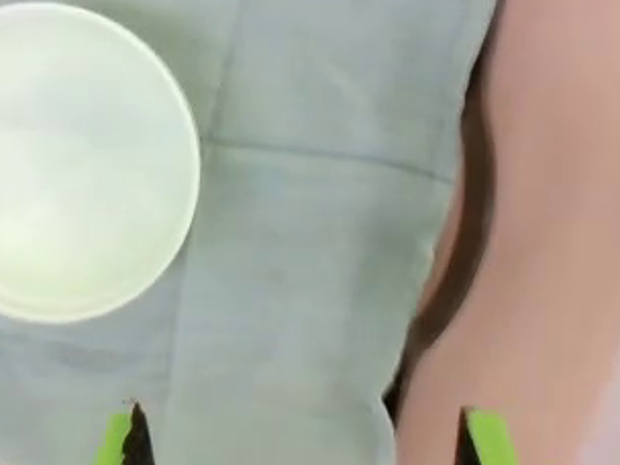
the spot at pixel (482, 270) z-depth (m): 0.322
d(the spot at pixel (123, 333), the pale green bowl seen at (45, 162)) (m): 0.090
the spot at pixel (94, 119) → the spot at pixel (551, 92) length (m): 0.185
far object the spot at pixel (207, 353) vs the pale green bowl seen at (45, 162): spot at pixel (207, 353)
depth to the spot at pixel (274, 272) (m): 0.311
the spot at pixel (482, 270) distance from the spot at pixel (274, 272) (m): 0.092
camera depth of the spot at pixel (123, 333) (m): 0.319
